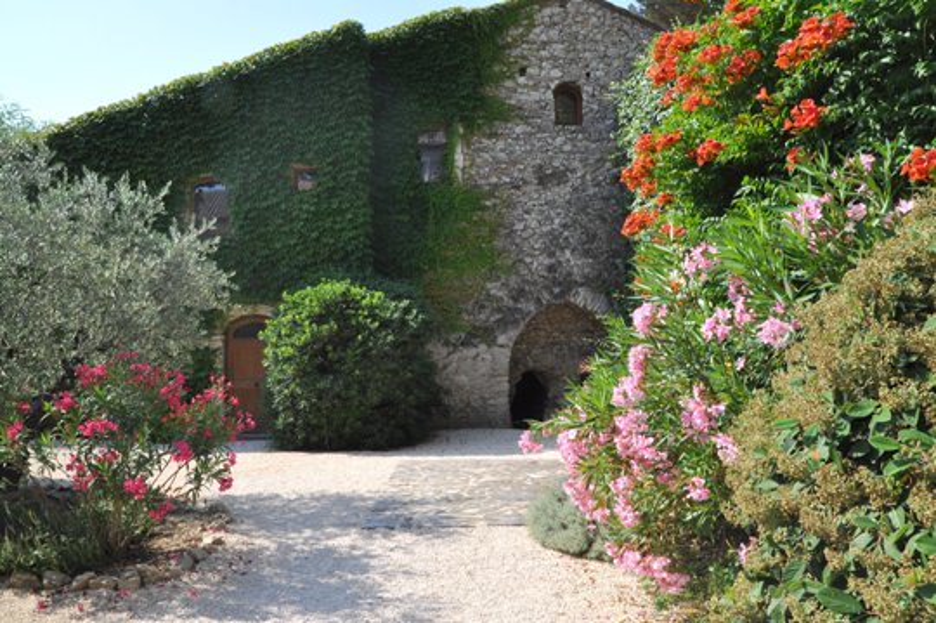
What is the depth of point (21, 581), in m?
4.230
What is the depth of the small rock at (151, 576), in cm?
437.1
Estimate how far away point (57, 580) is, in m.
4.234
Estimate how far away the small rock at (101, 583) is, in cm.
423.0
